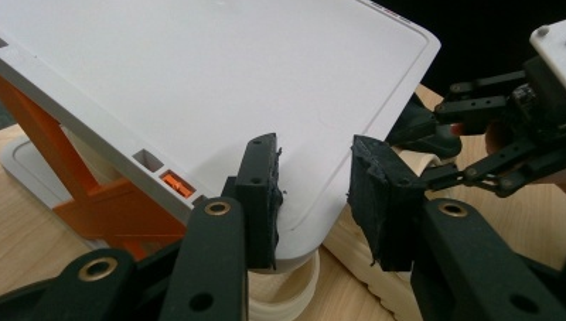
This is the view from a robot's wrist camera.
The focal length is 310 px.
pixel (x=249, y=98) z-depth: 5.6 inches
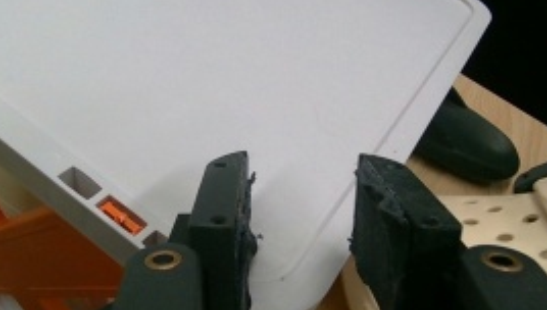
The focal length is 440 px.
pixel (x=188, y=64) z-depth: 6.0 inches
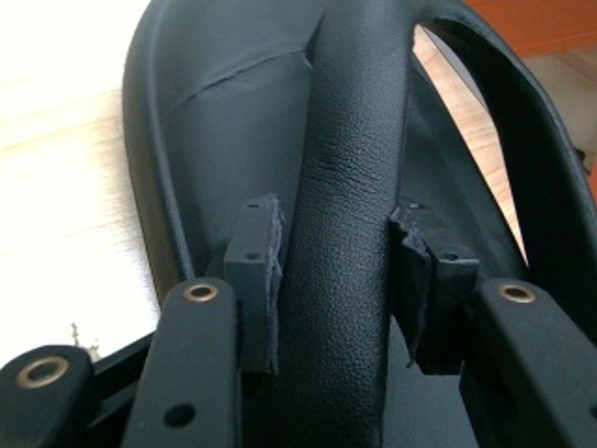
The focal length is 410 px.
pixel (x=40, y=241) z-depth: 4.5 inches
